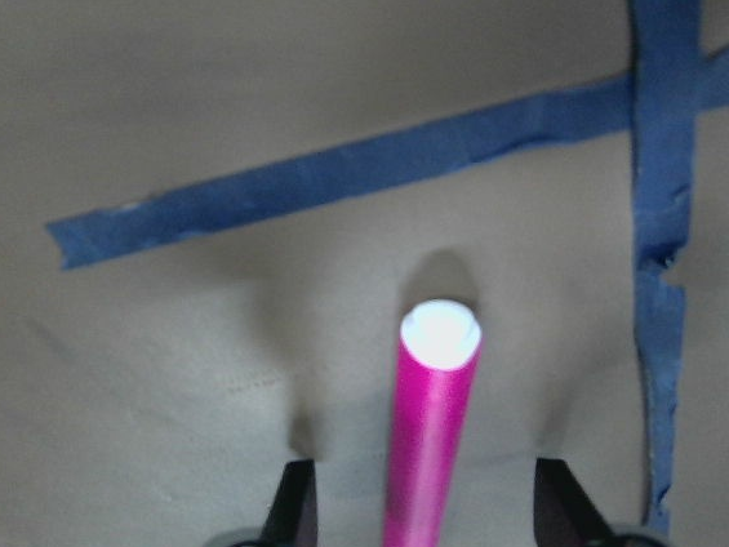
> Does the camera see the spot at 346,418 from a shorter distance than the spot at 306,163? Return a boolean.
False
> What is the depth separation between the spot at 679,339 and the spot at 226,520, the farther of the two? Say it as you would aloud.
Two inches
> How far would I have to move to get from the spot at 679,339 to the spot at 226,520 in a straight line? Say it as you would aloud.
Five inches
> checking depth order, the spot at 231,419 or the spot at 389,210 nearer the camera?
The spot at 389,210
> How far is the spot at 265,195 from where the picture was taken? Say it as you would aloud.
Four inches
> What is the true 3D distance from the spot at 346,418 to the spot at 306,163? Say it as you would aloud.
Three inches
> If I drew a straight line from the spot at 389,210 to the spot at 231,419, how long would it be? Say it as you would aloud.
Three inches
